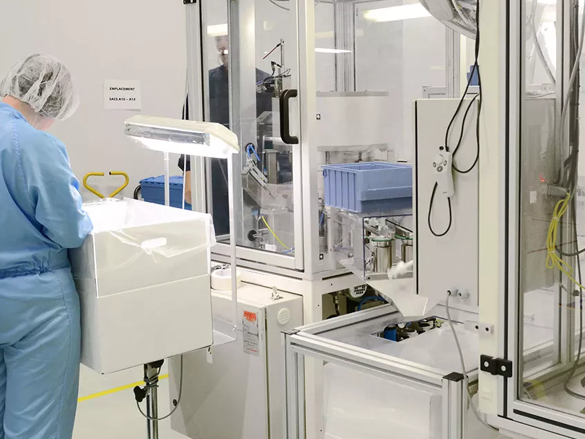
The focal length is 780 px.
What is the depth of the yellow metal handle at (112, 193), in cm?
430.1
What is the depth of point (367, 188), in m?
2.604
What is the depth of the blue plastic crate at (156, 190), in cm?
416.8
